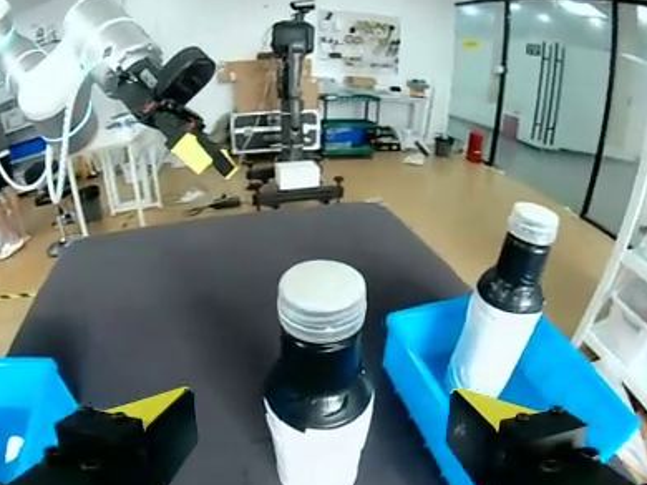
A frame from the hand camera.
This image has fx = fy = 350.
Query: If the white cap located at 321,306 and the bottle located at 506,308 swapped places, would the white cap located at 321,306 end up farther from the camera than it is now?
Result: Yes
Query: If the two objects were slid sideways until they lined up along the camera's line of sight, which would block the other from view, the bottle located at 506,308 or the white cap located at 321,306?
Result: The white cap
Query: If this image had been mistakenly mirrored left-to-right, on which side of the white cap located at 321,306 would the bottle located at 506,308 appear, left or right?
Result: Left
